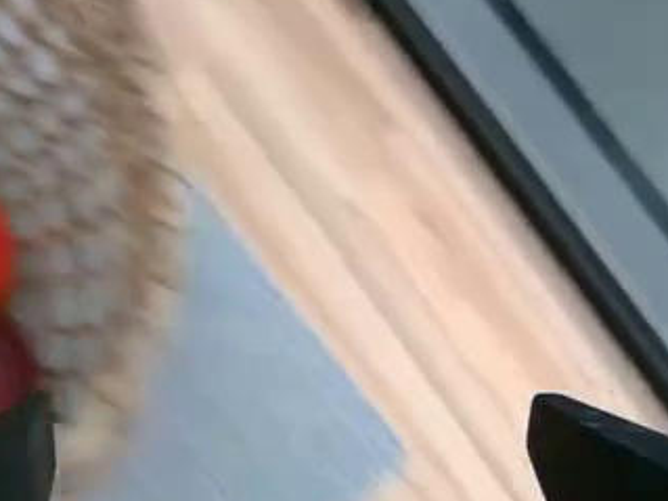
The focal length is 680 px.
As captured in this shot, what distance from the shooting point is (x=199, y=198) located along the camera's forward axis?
40.9 centimetres

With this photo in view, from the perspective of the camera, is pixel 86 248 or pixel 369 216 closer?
pixel 86 248

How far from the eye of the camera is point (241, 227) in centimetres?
41.4

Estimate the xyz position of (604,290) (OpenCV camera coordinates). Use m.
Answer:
(0.181, 0.028, 0.488)

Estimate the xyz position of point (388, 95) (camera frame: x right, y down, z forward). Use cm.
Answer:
(3.5, -10.5, 48.4)

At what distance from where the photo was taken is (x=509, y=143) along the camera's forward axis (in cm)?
49.4

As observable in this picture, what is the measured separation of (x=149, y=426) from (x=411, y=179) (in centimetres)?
23.6

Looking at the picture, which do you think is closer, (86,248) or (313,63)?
(86,248)

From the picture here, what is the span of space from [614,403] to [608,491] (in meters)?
0.422

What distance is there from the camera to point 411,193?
18.38 inches

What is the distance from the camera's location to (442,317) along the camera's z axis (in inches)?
17.65

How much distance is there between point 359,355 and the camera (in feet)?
1.373

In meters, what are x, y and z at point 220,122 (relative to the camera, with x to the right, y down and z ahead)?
(-0.072, -0.080, 0.429)

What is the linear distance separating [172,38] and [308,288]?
0.182 meters

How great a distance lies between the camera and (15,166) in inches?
13.53

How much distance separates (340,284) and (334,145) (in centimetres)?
9.4

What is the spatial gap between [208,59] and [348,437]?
0.253 metres

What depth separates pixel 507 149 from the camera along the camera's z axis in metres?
0.491

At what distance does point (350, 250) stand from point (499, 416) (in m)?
0.142

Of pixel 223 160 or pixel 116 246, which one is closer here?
pixel 116 246

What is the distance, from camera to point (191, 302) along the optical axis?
0.388m
